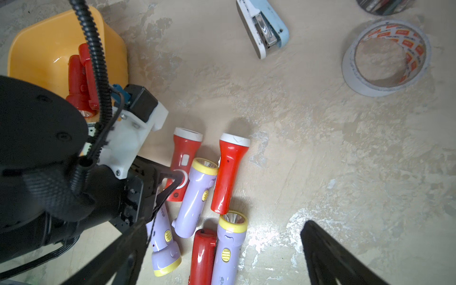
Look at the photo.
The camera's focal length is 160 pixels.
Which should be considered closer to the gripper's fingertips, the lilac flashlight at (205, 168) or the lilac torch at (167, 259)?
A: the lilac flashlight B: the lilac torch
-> A: the lilac flashlight
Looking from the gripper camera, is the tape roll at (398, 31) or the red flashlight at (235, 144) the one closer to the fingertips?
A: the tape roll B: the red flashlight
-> B: the red flashlight
